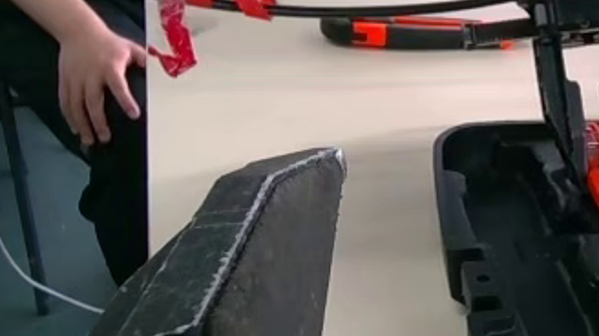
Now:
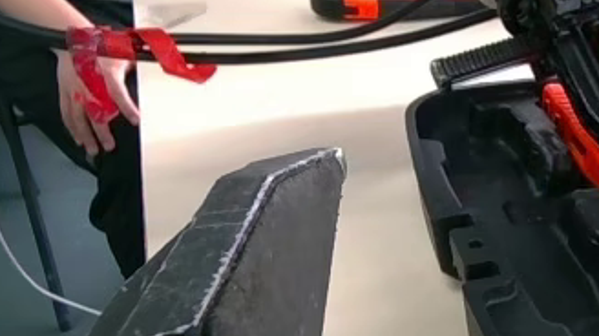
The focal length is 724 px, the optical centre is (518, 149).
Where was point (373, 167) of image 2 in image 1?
[382, 193]
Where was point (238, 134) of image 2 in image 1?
[253, 150]
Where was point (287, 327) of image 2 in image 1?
on the gripper
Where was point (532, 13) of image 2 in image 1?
moved
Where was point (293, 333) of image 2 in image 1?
on the gripper
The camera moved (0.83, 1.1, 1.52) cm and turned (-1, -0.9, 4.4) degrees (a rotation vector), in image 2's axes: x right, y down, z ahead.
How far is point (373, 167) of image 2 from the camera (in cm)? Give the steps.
Same point in image 1: (382, 193)
Lens distortion: small
With the camera's turn undone = (382, 193) rotated by (1, 0.9, -4.4) degrees = (397, 190)
Shift in x = 397 - 373 = 24 px
Pixels from centre = 397 - 518 = -121 px
Depth = (focal length × move right - pixels from centre × move ahead) / shift = (724 × 0.83 - (-121) × 1.52) / 24 = (600.92 - (-183.92)) / 24 = 784.84 / 24 = 32.7 cm
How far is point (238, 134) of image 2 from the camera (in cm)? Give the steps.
Same point in image 1: (253, 150)
Lens distortion: small
With the camera's turn undone = (253, 150) rotated by (1, 0.9, -4.4) degrees = (266, 157)
Shift in x = 266 - 238 = 28 px
Pixels from centre = 266 - 518 = -252 px
Depth = (focal length × move right - pixels from centre × move ahead) / shift = (724 × 0.83 - (-252) × 1.52) / 28 = (600.92 - (-383.04)) / 28 = 983.96 / 28 = 35.1 cm
